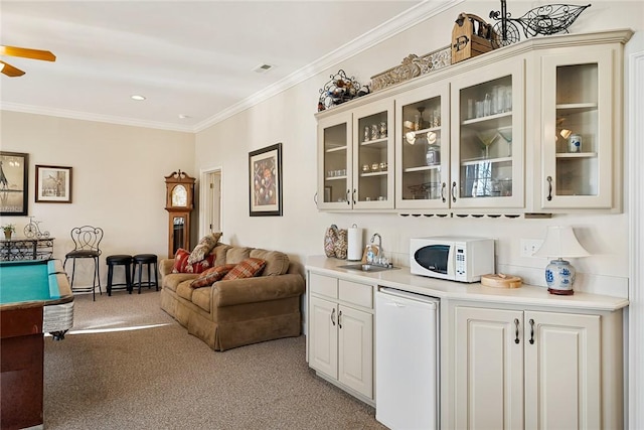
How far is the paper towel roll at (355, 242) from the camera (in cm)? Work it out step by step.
Opposite edges: (355, 223), (354, 261)
Physical size: about 32.6 cm
Size in the image = sqrt((355 - 354)^2 + (261 - 223)^2) = 38 px
Focal length: about 400 px
Depth = focal length * physical size / size in the image = 400 * 32.6 / 38 = 343.2 cm
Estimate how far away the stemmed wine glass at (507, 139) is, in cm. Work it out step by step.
Opposite edges: (505, 126), (506, 156)
Physical size: about 16.7 cm
Size in the image = sqrt((506 - 505)^2 + (156 - 126)^2) = 30 px
Depth = focal length * physical size / size in the image = 400 * 16.7 / 30 = 222.7 cm
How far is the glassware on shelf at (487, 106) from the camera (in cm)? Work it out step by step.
Opposite edges: (487, 93), (487, 116)
Physical size: about 13.6 cm
Size in the image = 116 - 93 = 23 px
Depth = focal length * physical size / size in the image = 400 * 13.6 / 23 = 236.5 cm
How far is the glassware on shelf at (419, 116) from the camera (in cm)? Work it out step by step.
Opposite edges: (419, 106), (419, 130)
Physical size: about 16.4 cm
Size in the image = 130 - 106 = 24 px
Depth = focal length * physical size / size in the image = 400 * 16.4 / 24 = 273.3 cm
